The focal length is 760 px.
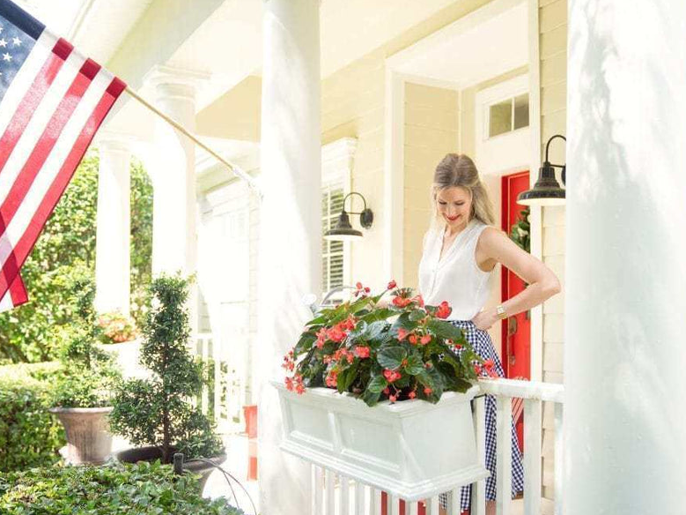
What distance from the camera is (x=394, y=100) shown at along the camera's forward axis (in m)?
5.95

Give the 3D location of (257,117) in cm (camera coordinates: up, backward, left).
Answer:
(155, -836, 95)

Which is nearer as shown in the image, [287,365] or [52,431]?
[287,365]

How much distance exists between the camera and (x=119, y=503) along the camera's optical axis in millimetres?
2130

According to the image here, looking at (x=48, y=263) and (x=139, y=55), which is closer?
(x=139, y=55)

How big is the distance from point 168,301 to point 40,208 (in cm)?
120

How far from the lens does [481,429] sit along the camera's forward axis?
7.75 ft

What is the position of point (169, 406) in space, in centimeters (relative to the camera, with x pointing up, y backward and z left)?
(-81, -408, 94)

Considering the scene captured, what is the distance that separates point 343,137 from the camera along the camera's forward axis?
267 inches

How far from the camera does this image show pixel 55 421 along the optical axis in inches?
211

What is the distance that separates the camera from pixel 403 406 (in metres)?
1.99

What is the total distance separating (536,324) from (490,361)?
235 centimetres

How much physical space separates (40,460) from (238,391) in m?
2.84

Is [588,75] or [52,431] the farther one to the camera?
[52,431]

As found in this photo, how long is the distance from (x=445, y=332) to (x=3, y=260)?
2.01 metres

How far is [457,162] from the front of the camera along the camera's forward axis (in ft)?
8.80

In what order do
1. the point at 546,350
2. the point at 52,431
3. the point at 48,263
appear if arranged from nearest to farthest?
the point at 546,350 → the point at 52,431 → the point at 48,263

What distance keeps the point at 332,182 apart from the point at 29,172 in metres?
4.19

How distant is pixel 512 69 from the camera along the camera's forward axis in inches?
218

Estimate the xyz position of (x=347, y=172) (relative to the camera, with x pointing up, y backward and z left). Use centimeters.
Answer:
(75, -668, -4)

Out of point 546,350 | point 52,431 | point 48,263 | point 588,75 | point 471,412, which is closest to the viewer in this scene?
point 588,75

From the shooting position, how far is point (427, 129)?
19.7 ft

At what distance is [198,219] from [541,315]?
29.3ft
